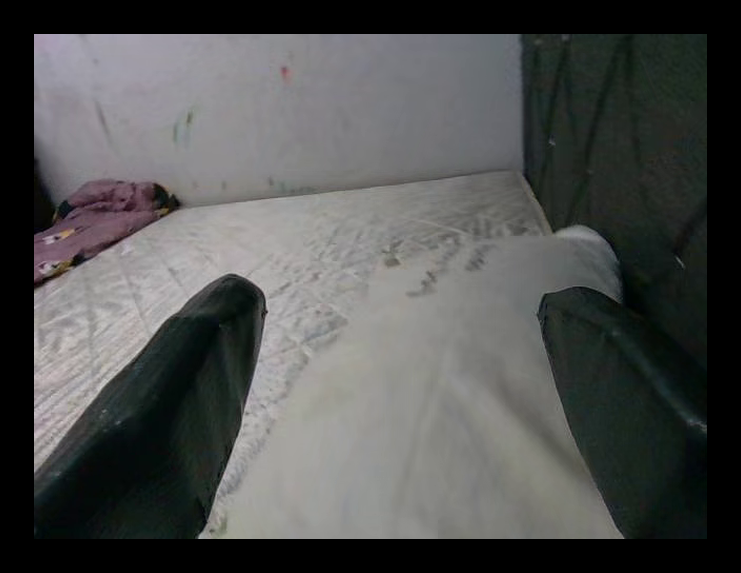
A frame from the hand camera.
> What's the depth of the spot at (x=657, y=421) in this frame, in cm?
Approximately 6.5 cm.
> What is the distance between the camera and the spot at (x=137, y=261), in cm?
It's about 118.5 cm away.
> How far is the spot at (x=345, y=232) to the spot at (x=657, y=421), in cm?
About 105.3 cm apart.
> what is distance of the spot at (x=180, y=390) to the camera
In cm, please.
I'd estimate 6.2 cm.
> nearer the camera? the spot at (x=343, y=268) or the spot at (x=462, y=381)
the spot at (x=462, y=381)
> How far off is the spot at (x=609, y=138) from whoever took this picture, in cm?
It's 51.4 cm away.
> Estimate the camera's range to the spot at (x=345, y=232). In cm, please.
That's 110.1 cm.
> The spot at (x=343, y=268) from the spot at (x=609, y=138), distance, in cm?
Roughly 54.8 cm in a straight line.
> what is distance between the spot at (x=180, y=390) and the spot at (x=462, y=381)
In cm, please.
About 26.1 cm, straight-line.
